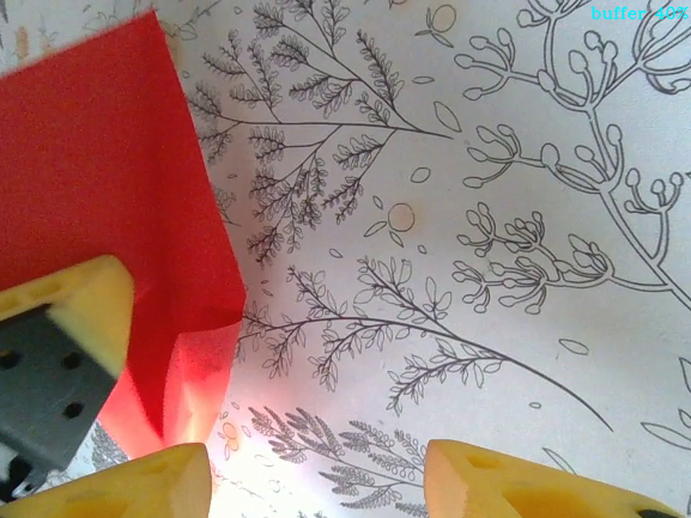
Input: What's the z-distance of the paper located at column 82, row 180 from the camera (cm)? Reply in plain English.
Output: I'd say 15.3 centimeters.
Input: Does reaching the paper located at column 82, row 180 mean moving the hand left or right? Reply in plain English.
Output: From what I can see, left.
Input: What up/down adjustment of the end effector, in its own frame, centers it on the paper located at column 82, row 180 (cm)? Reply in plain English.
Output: Looks like 3.9 centimeters up.
